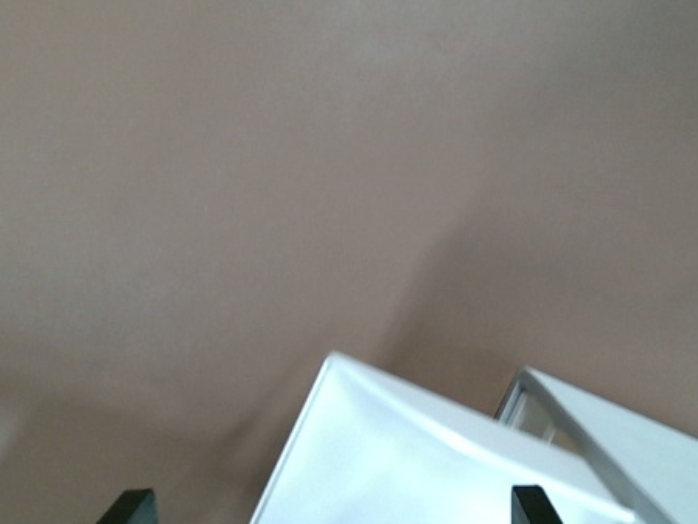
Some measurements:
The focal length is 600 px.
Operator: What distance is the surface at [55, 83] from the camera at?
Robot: 44.2cm
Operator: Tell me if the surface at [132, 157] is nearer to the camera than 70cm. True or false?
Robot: True
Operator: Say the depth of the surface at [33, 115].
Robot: 44.5cm
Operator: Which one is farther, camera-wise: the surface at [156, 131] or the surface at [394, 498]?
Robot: The surface at [156, 131]
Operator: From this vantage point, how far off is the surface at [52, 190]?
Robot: 45.4cm
